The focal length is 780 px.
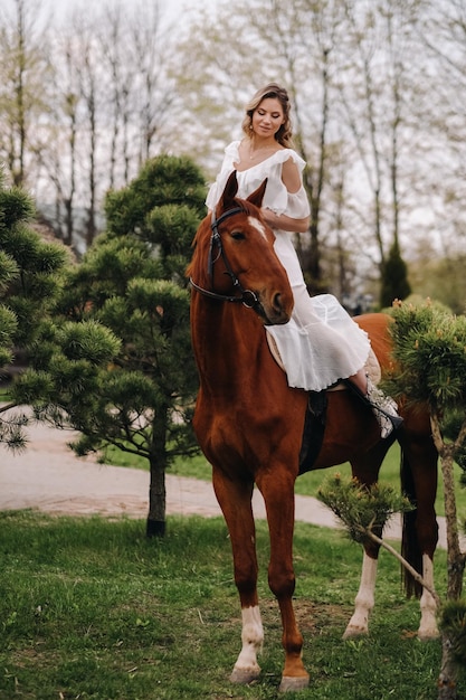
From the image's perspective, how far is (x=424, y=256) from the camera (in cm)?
3083

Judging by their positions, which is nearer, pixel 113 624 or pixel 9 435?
pixel 113 624

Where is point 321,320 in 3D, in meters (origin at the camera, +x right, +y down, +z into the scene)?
(0.48, -0.16, 4.20)

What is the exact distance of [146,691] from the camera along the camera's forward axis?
3.66 meters

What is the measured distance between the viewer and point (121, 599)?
497cm

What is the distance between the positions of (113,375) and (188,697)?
3149 mm

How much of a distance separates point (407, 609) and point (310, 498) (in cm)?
502

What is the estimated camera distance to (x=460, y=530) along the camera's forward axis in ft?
12.0

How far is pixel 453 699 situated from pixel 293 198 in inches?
96.0

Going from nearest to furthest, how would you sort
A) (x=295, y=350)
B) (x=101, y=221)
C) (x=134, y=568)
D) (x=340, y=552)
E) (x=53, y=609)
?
(x=295, y=350), (x=53, y=609), (x=134, y=568), (x=340, y=552), (x=101, y=221)

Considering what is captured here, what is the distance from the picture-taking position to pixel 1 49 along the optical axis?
2152cm

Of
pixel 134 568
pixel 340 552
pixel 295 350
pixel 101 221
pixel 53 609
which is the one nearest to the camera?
pixel 295 350

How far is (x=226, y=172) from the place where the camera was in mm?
3951

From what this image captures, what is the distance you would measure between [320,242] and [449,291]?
9463 mm

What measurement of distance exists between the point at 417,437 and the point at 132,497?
5522 mm

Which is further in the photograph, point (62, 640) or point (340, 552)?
point (340, 552)

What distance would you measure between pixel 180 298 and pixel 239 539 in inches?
111

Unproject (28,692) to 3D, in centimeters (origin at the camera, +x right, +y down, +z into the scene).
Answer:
(-94, 157, 358)

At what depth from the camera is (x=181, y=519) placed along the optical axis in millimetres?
8258

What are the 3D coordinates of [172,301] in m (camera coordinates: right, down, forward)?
(-0.49, -0.40, 6.33)

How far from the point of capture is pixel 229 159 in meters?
4.18

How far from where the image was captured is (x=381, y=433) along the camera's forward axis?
4.57 m

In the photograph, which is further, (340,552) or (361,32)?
(361,32)
